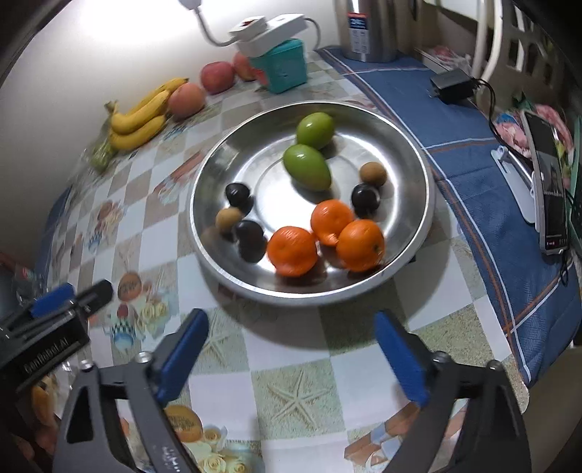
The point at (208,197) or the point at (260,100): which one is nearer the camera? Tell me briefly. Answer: The point at (208,197).
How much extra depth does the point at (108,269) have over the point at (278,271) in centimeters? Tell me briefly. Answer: Looks like 7.6cm.
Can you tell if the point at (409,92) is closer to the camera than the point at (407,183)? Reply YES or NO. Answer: NO.
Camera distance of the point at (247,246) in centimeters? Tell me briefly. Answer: 19.5cm from the camera.
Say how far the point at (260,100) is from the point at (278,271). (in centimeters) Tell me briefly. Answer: About 29.4cm.
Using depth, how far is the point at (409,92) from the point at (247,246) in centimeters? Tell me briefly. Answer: Estimated: 34.3cm.
